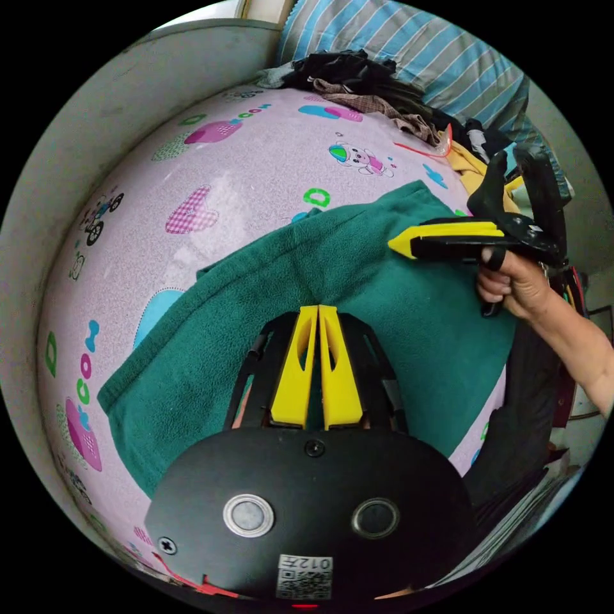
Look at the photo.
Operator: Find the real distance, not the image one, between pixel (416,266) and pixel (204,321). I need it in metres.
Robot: Just about 0.242 metres.
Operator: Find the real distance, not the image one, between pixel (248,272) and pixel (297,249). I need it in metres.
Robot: Just about 0.053 metres.
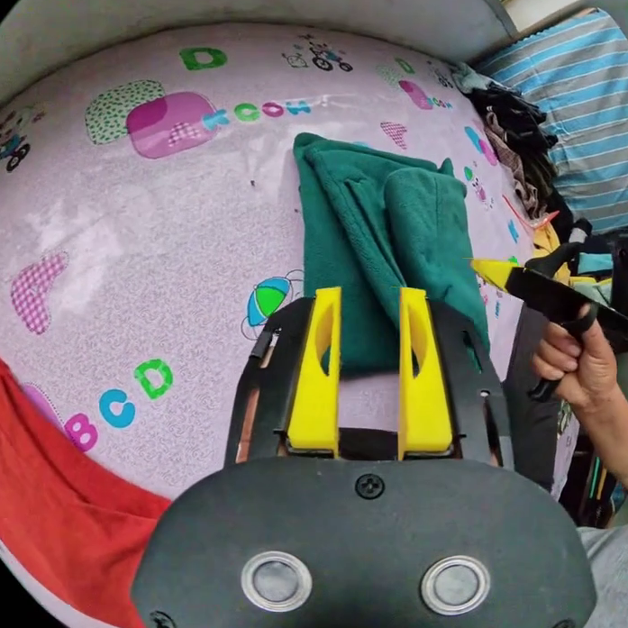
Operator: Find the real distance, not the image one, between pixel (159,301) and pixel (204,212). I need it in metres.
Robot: Just about 0.130 metres.
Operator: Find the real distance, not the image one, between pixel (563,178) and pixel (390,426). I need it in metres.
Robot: Just about 1.634 metres.
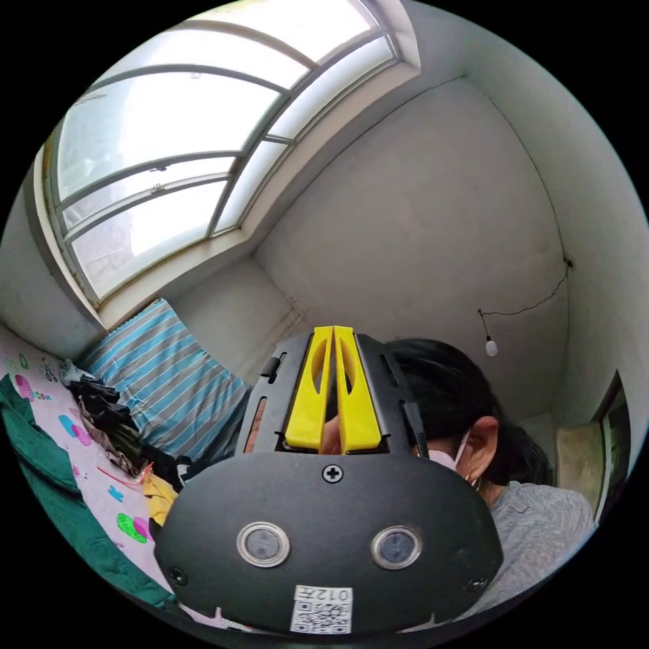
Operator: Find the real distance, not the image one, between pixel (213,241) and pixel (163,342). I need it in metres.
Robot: Just about 1.326 metres.
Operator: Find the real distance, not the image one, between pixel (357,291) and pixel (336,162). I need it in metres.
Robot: Just about 1.655 metres.
